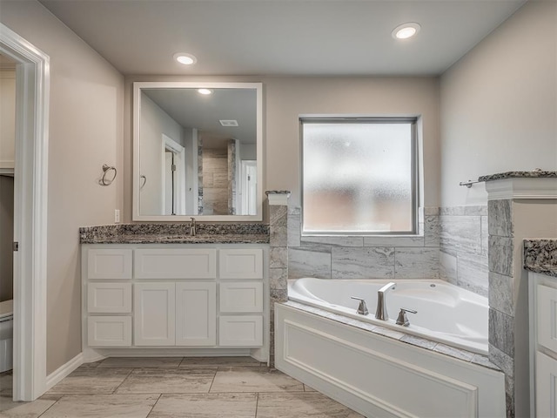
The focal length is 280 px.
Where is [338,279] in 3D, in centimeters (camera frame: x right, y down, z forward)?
(54, 63, 252)

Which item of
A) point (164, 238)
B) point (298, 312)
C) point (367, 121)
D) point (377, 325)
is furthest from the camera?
point (367, 121)

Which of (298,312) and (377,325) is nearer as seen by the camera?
(377,325)

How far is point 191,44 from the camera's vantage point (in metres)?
2.11

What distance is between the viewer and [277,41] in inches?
80.5

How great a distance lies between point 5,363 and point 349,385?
2.29 m

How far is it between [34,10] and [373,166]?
269 cm

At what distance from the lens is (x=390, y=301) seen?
2.29 meters

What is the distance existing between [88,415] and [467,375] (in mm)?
1942

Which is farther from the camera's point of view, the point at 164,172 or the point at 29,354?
the point at 164,172

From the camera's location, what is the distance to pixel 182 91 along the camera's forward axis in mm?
2590

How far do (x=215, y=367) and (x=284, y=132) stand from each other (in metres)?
1.97

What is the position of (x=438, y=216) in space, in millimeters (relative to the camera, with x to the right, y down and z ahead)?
(1429, 66, 2545)

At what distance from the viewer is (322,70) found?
8.09ft

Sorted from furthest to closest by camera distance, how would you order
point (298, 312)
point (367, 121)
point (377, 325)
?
point (367, 121), point (298, 312), point (377, 325)

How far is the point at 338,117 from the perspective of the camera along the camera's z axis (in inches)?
106

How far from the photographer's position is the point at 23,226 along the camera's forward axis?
5.43 feet

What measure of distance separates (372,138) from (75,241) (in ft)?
8.56

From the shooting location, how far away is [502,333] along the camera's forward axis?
1178 millimetres

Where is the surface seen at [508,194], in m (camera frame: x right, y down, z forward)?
(0.93, -0.06, 1.14)

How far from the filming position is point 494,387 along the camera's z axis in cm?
118

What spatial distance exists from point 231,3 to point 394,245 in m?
2.20
